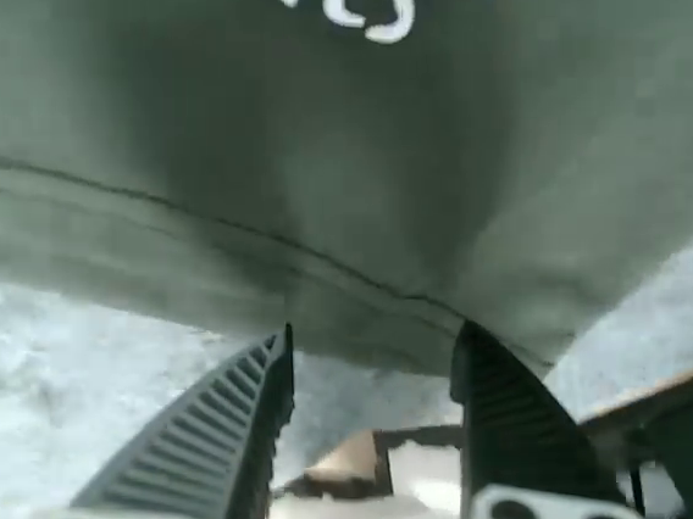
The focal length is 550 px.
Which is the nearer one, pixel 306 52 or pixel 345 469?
pixel 306 52

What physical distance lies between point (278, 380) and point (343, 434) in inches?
2.95

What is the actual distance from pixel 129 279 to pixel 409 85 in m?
0.078

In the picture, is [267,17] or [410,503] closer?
[267,17]

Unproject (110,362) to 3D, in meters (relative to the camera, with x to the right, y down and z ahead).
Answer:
(-0.064, 0.028, 0.149)

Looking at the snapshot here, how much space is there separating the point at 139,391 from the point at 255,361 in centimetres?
6.0

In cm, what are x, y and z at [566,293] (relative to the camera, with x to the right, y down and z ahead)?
(5.8, 0.9, 14.7)

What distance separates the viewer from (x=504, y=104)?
0.110 metres

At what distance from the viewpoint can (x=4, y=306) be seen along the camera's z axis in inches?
5.20

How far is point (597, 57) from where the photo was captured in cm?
10.6

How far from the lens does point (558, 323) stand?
0.155 meters

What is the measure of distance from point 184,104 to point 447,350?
3.85 inches

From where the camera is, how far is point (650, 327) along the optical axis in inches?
6.28

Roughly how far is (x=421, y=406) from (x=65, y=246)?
0.371 feet

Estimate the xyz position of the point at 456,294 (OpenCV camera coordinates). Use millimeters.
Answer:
(29, 9, 144)

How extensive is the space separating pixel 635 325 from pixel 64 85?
0.154m

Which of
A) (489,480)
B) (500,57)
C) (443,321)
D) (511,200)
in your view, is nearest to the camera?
(489,480)

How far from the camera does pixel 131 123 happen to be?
0.346ft

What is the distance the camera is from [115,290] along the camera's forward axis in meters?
0.132

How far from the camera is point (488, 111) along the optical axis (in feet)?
0.364

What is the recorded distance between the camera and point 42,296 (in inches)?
5.16

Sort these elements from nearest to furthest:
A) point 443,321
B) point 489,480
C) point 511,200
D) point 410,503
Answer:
point 489,480
point 511,200
point 443,321
point 410,503
